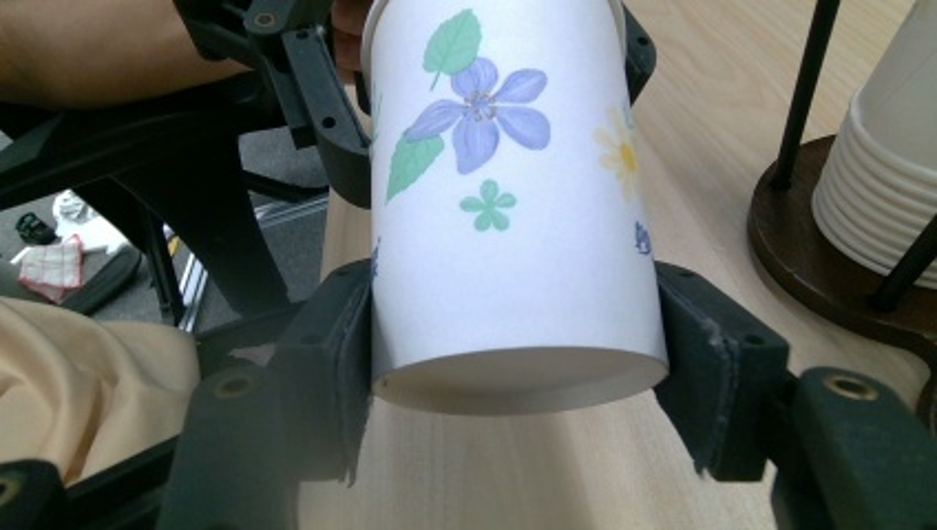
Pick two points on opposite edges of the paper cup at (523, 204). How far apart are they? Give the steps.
Real size ≈ 4.4 cm
Edge pixels: (375, 210), (640, 201)
Apparent size = √((640 - 375)² + (210 - 201)²) = 265 px
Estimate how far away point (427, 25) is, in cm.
8.2
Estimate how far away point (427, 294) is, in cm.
7.1
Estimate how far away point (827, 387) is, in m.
0.063
